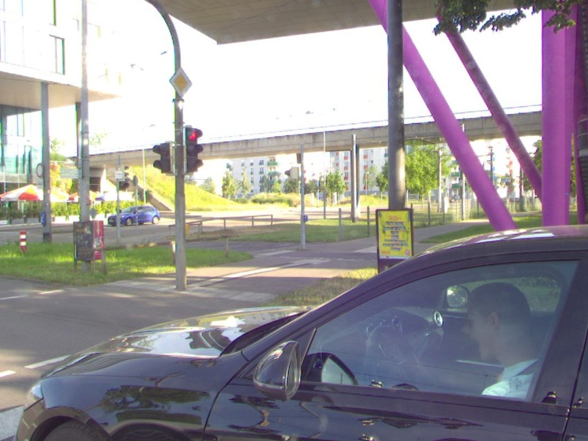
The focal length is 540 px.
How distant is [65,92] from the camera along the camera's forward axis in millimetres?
45436

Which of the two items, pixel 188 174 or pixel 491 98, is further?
pixel 491 98

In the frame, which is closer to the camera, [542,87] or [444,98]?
[542,87]

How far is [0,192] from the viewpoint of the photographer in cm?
4498

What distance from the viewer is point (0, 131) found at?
5042cm

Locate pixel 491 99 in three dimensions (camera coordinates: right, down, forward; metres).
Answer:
(11.20, -6.59, 30.66)

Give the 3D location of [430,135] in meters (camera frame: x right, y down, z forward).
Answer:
(10.44, -6.28, 41.31)

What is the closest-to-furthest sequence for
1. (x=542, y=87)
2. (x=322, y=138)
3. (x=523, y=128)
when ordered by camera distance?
(x=542, y=87) < (x=523, y=128) < (x=322, y=138)

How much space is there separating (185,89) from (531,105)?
3338 centimetres

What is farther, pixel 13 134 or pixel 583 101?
pixel 13 134

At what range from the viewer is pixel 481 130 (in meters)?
39.3

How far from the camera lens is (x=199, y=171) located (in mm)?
10191

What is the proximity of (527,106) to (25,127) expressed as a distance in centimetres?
4463

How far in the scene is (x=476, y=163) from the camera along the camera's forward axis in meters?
18.9

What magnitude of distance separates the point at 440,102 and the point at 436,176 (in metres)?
44.5

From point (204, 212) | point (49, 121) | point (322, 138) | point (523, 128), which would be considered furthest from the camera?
point (204, 212)

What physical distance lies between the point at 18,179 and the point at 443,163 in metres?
43.6

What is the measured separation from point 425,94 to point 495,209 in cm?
470

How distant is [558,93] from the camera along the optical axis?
17.4 meters

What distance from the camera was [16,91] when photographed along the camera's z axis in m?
45.3

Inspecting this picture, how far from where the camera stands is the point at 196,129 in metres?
10.1

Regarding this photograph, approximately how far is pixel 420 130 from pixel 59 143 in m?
57.6

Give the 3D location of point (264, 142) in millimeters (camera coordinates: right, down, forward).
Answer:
(-2623, -6848, 49554)
